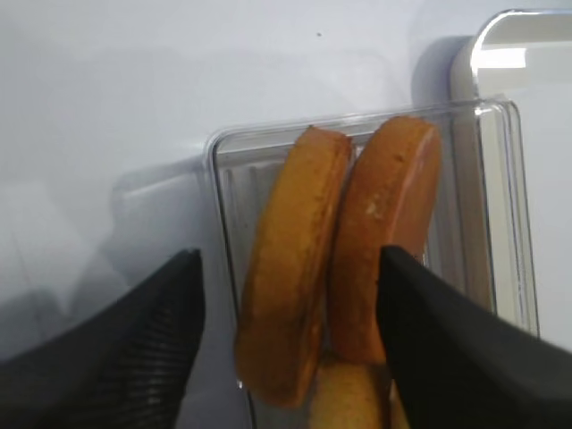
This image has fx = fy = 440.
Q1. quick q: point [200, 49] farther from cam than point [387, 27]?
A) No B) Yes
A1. A

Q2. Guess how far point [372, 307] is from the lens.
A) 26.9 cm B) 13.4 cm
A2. B

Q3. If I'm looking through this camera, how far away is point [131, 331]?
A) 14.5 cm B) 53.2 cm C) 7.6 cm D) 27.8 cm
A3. C

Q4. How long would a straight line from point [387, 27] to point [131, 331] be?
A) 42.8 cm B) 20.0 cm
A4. B

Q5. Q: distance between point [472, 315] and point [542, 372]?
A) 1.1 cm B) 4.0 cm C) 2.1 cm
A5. C

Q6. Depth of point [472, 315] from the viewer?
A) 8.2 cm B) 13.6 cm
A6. A

